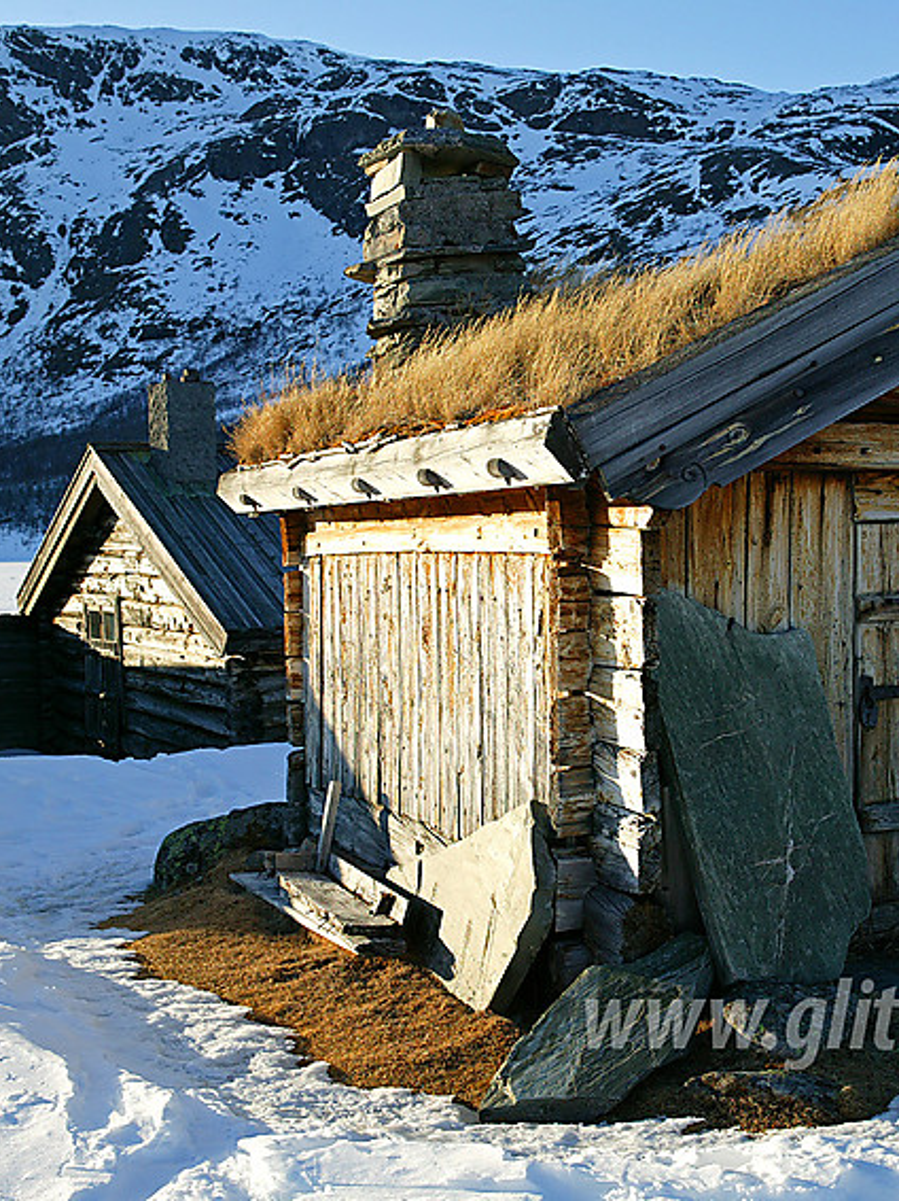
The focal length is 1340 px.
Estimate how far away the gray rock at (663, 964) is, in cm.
516.8
